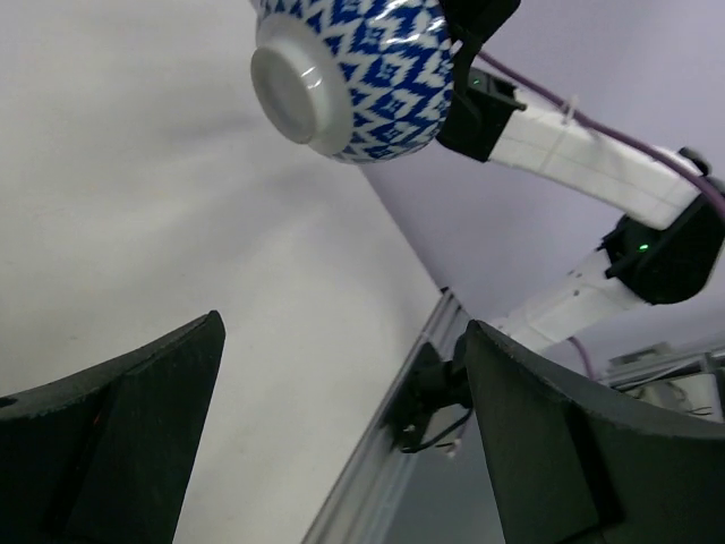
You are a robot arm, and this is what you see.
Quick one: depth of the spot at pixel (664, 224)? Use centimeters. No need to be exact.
40 centimeters

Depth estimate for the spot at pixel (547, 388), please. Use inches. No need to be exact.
3 inches

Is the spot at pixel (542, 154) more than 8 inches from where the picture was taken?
Yes

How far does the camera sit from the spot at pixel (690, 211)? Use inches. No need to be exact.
15 inches

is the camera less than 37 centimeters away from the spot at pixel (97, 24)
No

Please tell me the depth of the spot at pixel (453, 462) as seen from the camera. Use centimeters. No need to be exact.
68 centimeters

